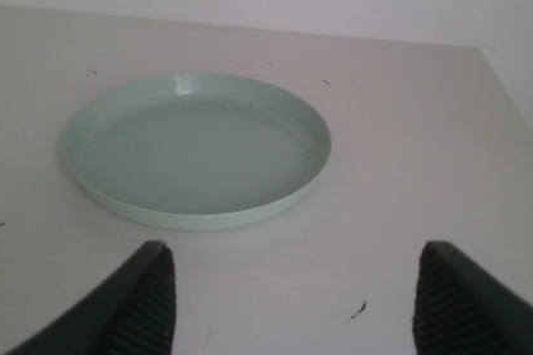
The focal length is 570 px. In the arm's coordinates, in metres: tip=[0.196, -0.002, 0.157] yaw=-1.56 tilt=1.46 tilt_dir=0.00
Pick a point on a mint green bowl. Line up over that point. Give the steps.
Mint green bowl: pixel (197, 149)
Spot straight below the gripper: below the picture
Gap right in the picture ≈ -0.054 m
Gap up in the picture ≈ 0.274 m
Picture right, in the arm's axes = (cos(yaw), sin(yaw)) = (cos(-1.56), sin(-1.56)) = (0.011, -1.000)
Picture up, in the arm's axes = (-sin(yaw), cos(yaw)) = (1.000, 0.011)
Move = gap right × picture right + gap up × picture up = -0.054 × (0.011, -1.000) + 0.274 × (1.000, 0.011) = (0.273, 0.057) m
New position = tip + move = (0.196, -0.002) + (0.273, 0.057) = (0.469, 0.055) m
Length of the move = √(0.273² + 0.057²) = 0.279 m
Lined up to begin with (within 0.02 m)? 0.279 ≥ 0.02, so no
